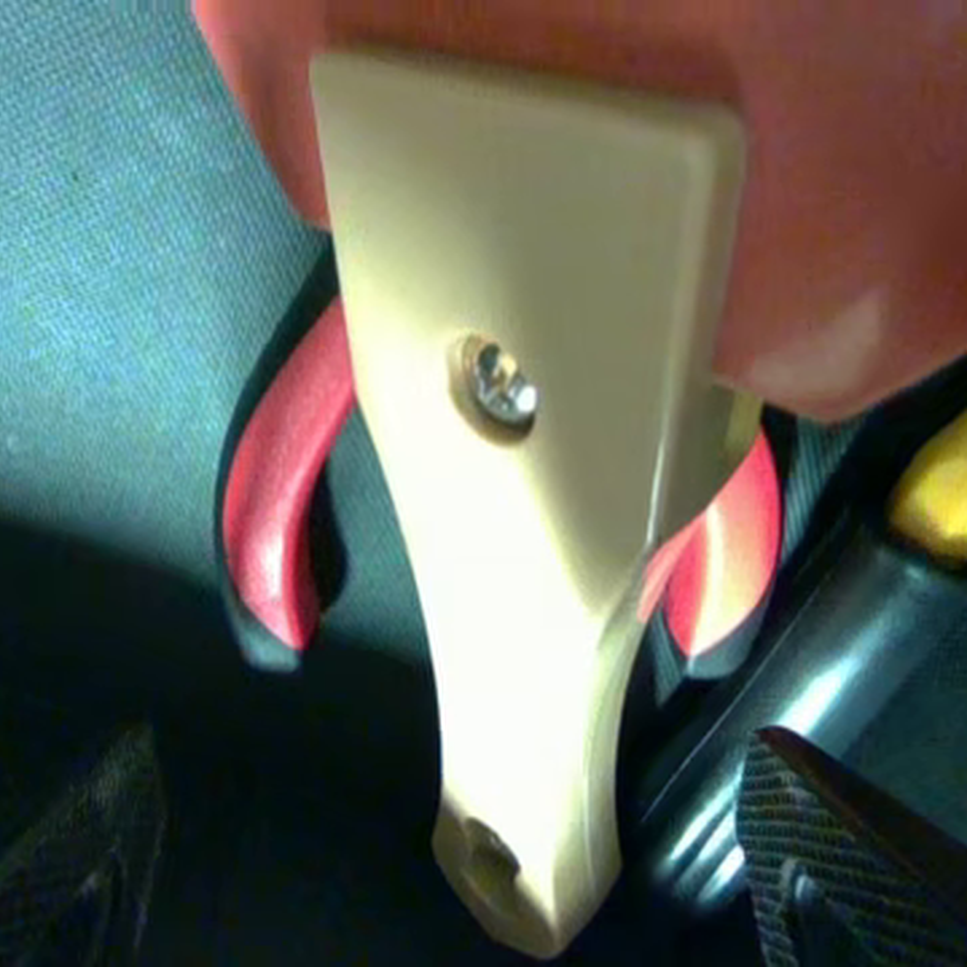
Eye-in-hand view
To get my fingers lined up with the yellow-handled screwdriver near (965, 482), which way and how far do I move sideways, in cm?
Right 6.2 centimeters.
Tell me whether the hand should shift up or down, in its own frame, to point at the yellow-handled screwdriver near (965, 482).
Up.
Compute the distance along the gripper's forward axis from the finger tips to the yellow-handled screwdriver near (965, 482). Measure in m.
0.023 meters.
